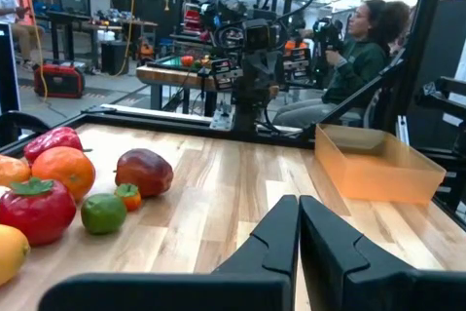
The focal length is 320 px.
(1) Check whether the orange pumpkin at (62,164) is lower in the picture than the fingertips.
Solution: No.
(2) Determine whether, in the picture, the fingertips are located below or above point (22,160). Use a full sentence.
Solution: In the picture, the fingertips are below point (22,160).
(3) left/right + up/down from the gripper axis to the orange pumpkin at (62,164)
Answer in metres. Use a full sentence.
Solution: In the tool frame, pointing the fingers straight at the orange pumpkin at (62,164) calls for a shift of 0.27 metres left and 0.09 metres down.
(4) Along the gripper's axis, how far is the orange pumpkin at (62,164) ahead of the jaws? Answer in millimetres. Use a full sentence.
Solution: The fingertips would come level with the orange pumpkin at (62,164) after a forward move of 263 millimetres.
